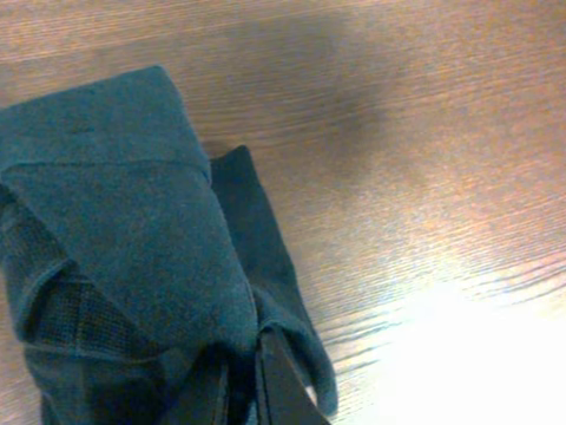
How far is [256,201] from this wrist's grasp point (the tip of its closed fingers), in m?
0.184

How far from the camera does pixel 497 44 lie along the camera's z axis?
37.0 cm

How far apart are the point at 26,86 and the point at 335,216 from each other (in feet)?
0.783

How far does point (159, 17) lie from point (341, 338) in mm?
275

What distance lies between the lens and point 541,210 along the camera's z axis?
1.130 feet

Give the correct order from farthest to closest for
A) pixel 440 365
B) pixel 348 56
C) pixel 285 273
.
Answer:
pixel 348 56
pixel 440 365
pixel 285 273

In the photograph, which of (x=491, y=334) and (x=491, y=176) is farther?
(x=491, y=176)

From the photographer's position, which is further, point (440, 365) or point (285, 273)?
point (440, 365)

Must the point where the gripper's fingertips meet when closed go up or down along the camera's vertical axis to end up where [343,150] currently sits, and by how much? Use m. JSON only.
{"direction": "up", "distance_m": 0.082}

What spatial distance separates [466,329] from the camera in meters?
0.302

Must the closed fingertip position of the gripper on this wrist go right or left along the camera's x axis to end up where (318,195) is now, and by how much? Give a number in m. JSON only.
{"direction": "right", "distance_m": 0.036}

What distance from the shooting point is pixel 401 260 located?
298mm

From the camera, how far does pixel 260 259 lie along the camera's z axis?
0.867ft

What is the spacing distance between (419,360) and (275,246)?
13.5 centimetres

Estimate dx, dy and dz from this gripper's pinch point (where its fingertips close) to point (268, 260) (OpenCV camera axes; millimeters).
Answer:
(-1, -1, 171)

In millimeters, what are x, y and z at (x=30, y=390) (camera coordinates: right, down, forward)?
(-152, 107, 214)

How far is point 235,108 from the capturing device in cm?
28.7

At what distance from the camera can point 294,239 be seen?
279 mm

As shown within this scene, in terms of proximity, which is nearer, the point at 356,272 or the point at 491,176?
the point at 356,272

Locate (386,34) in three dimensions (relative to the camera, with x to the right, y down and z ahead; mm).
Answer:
(88, -153, 339)

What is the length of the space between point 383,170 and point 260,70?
125 millimetres

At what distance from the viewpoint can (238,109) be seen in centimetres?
28.8

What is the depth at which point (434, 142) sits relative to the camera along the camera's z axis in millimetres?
329

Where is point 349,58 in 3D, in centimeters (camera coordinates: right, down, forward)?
(5.4, -12.8, 32.3)

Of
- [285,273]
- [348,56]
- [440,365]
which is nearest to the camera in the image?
[285,273]

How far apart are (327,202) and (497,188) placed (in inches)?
5.99

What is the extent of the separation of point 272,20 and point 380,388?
0.292 m
